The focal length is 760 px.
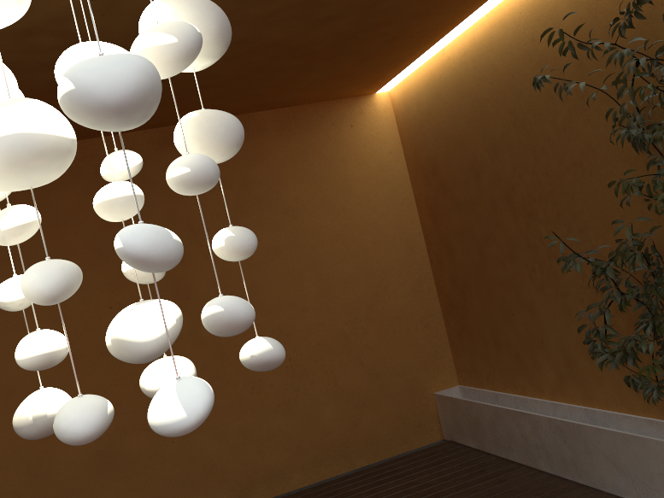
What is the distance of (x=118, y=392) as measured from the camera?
18.5ft

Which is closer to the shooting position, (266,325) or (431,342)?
(266,325)

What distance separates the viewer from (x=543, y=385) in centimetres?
518

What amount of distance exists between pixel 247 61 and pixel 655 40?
2373 millimetres

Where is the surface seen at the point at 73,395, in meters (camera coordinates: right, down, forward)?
(-1.87, 1.07, 5.56)

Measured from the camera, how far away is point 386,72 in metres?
5.82

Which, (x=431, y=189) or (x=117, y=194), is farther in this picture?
(x=431, y=189)

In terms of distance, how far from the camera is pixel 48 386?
5513mm

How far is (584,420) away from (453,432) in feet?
5.17

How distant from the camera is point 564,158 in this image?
4426mm

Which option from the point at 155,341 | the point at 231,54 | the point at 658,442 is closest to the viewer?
the point at 155,341

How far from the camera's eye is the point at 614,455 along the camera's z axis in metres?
4.16

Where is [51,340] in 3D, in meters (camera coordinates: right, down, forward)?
(-0.42, 0.14, 1.15)

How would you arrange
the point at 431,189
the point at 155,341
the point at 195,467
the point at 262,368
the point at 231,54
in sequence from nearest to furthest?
1. the point at 155,341
2. the point at 262,368
3. the point at 231,54
4. the point at 195,467
5. the point at 431,189

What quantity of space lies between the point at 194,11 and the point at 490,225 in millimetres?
4385

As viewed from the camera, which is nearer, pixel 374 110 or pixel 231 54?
pixel 231 54

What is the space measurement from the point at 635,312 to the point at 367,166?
2.85 meters

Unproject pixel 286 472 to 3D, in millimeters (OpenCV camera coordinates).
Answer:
(-355, 1760, 5958)

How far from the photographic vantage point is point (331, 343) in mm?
6163

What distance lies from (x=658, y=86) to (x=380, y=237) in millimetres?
3298

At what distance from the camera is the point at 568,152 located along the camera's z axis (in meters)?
4.38

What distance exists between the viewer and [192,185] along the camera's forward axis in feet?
3.55

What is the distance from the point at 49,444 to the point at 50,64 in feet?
9.35
